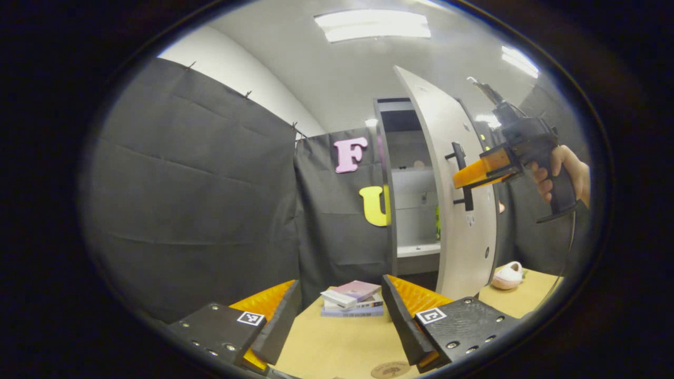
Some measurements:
Is the point at <219, 275> less than 400 millimeters away from where the picture was taken? -> no
How far is the point at <417, 154> from where the picture was taken in mm? Just the number. -> 679
ok so the point at <368, 76> and the cabinet at pixel <410, 173>, which one is further away from the camera in this shot -> point at <368, 76>
What's the as-the-crow-flies distance from the point at <212, 255> to the cabinet at pixel <410, 173> in mm? Just the number. -> 1021
Which is closer: the point at <213, 105>, the point at <314, 182>? -> point at <213, 105>
Of the two, the point at <317, 75> and the point at <212, 255>, which one is farther back? -> point at <317, 75>
How far is it from the point at <219, 275> over to the point at <417, 154> in mm? Just the number. -> 1161
